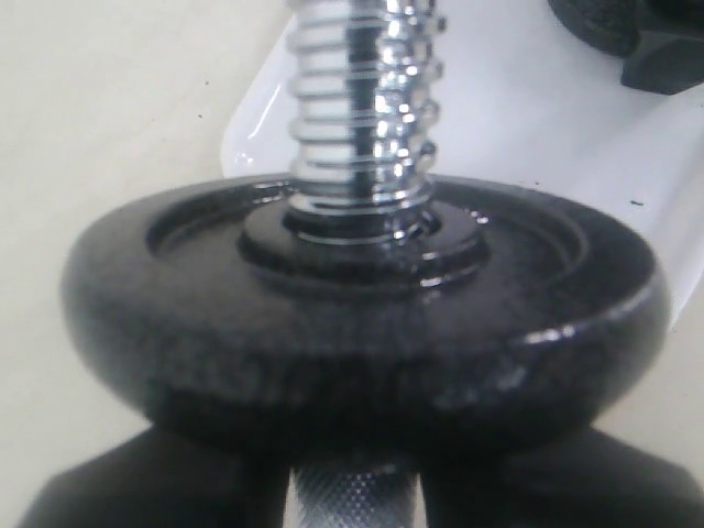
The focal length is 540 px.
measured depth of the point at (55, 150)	31.7 centimetres
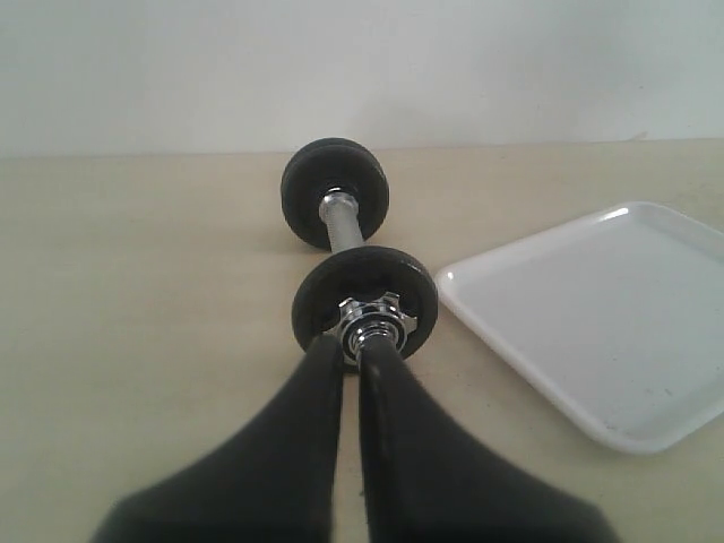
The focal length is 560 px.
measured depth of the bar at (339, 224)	43.2 centimetres
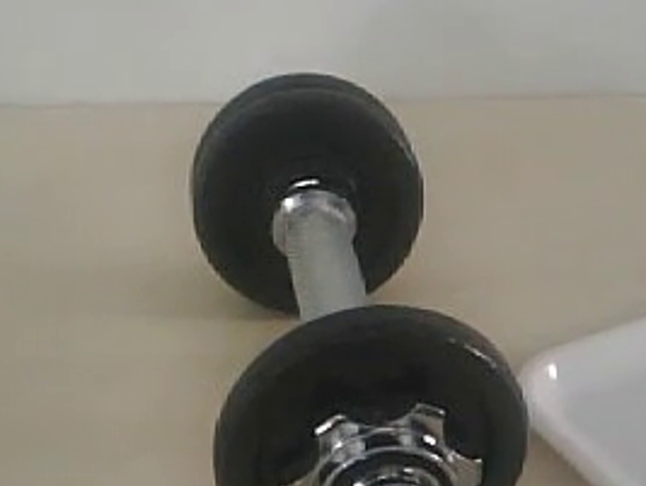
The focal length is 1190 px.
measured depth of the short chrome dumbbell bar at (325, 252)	43.4 centimetres
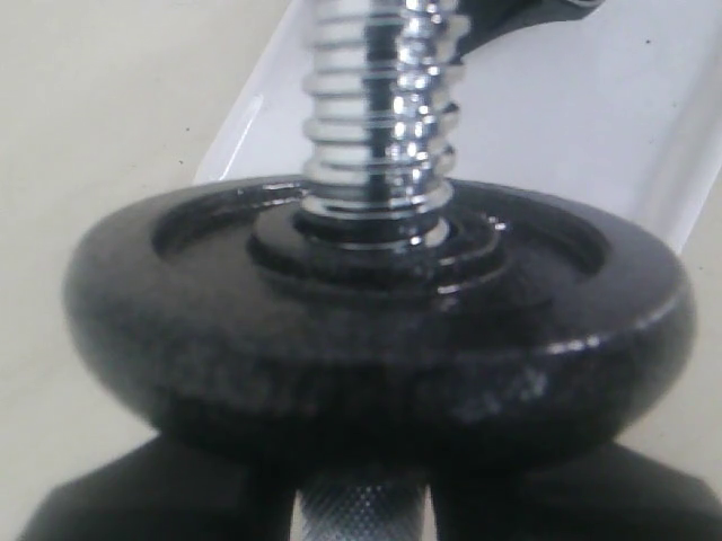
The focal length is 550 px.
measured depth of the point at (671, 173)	22.8 centimetres
